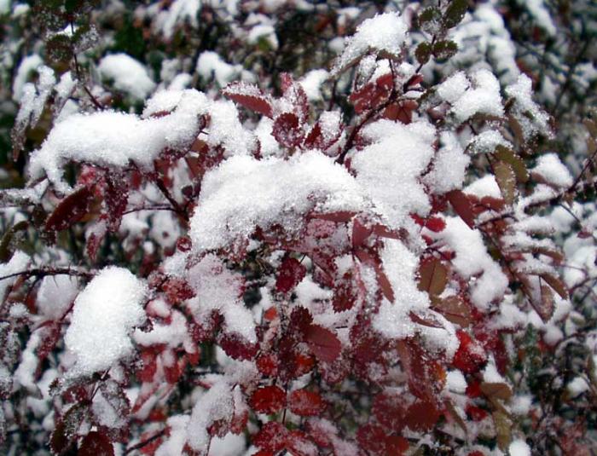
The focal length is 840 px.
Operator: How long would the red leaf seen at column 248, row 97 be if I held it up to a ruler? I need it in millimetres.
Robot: around 25 mm
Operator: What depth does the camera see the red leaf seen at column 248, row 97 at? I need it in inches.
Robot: Somewhere near 15.9 in.
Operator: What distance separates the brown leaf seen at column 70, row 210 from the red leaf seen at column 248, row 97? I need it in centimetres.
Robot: Looks like 10.3 cm.
